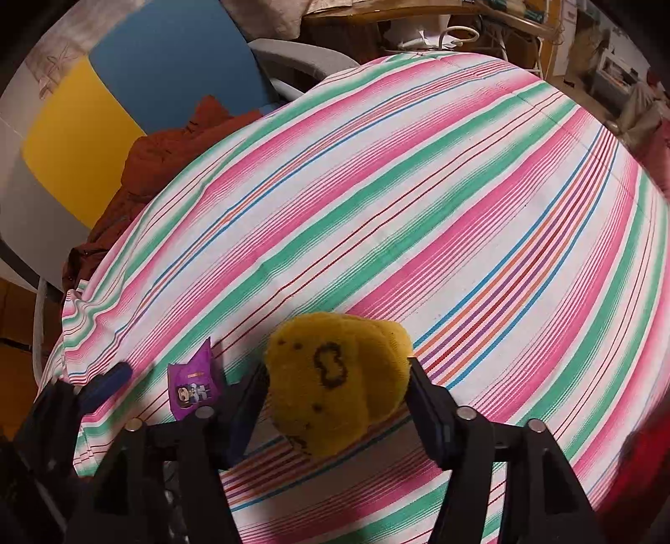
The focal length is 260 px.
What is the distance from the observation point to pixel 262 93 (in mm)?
573

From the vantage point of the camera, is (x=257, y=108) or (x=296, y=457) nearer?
(x=296, y=457)

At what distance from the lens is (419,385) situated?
9.2 centimetres

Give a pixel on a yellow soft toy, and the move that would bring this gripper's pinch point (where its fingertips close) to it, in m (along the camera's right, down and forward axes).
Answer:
(336, 377), offset (0.000, -0.005, -0.038)

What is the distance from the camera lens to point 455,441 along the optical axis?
0.07m

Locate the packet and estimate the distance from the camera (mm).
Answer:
[194,384], 134 mm

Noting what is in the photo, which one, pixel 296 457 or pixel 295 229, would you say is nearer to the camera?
pixel 296 457

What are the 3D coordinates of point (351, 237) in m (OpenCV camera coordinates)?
(0.012, -0.037, 0.167)

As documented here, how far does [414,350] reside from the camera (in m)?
0.14

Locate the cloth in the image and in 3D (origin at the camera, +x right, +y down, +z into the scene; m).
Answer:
(418, 210), at (0.058, -0.056, 0.161)

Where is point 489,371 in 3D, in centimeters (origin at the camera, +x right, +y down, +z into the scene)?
(8.8, 4.4, 12.1)

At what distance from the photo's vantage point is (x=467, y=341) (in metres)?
0.13

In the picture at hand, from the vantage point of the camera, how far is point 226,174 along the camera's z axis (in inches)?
8.39

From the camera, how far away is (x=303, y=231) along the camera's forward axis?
177mm

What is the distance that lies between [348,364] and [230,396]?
0.150ft

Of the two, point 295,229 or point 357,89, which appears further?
point 357,89

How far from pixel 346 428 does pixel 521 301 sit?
124mm

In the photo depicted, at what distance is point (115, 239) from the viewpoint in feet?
1.43

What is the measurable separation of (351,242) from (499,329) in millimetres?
109

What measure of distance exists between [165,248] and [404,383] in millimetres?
239
